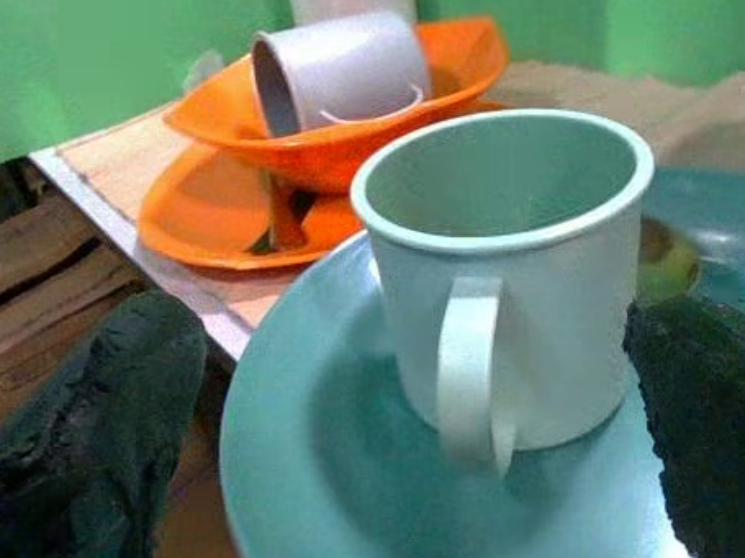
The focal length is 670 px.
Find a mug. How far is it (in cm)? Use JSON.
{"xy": [505, 285], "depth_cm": 15.7}
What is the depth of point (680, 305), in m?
0.090
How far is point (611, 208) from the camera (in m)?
0.160
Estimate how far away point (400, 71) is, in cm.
33.6
